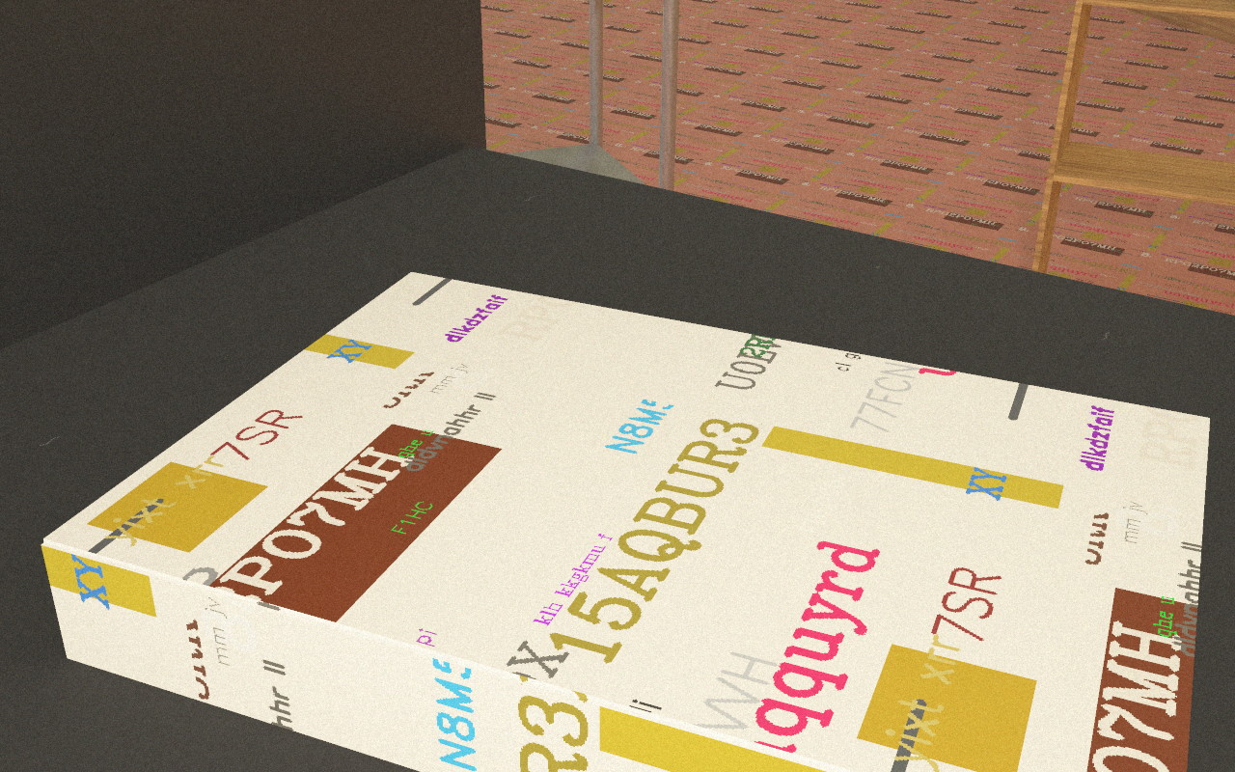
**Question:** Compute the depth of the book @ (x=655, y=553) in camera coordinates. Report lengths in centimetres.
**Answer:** 30.7 cm

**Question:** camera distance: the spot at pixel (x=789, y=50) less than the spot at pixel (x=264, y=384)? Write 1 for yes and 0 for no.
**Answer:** 0

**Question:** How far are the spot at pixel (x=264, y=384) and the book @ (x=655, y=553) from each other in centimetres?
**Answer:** 13.1 cm

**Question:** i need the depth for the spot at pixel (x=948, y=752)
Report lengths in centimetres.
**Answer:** 25.2 cm

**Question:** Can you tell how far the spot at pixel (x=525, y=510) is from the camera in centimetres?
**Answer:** 32.1 cm

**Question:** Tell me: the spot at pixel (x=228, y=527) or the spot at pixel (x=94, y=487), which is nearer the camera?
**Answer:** the spot at pixel (x=228, y=527)

